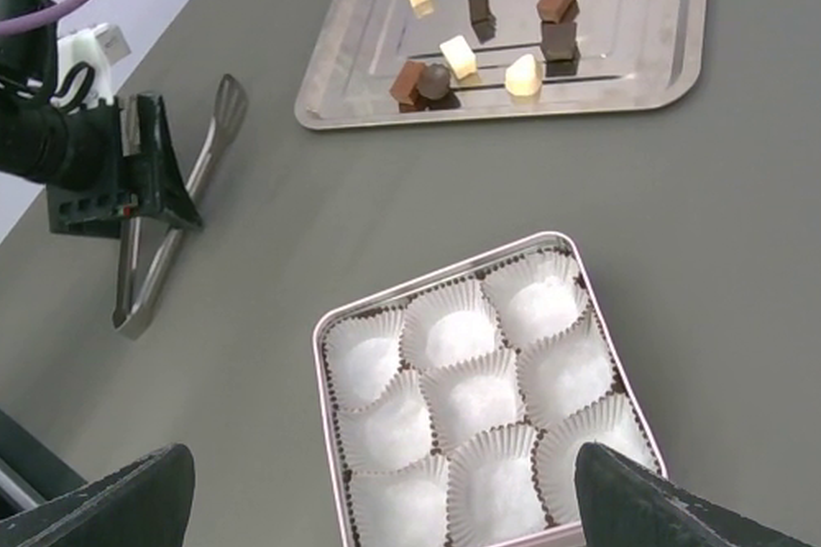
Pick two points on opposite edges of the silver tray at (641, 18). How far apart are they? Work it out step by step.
Real span ≈ 35.0 cm
Edge pixels: (316, 49), (701, 49)
Apparent span = 701 - 316 = 385 px
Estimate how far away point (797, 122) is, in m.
0.440
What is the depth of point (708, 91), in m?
0.474
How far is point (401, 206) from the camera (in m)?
0.526
